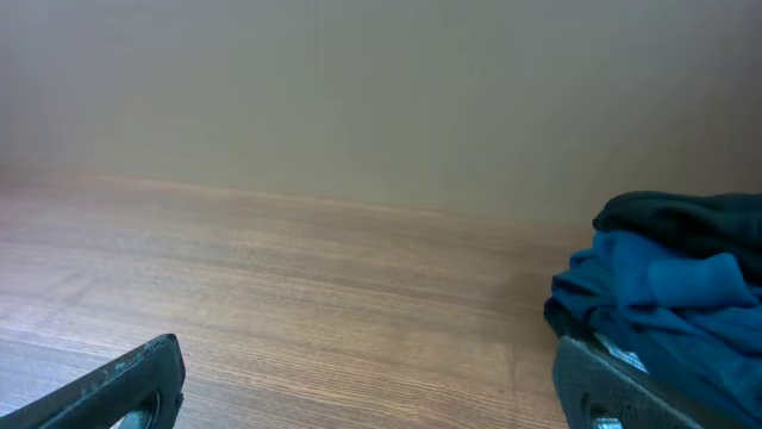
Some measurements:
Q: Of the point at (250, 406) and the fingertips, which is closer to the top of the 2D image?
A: the fingertips
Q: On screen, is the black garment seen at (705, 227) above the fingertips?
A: yes
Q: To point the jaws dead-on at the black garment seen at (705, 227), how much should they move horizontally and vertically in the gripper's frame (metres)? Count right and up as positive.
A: 0.25, -0.06
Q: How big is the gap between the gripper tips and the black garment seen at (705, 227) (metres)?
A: 0.31
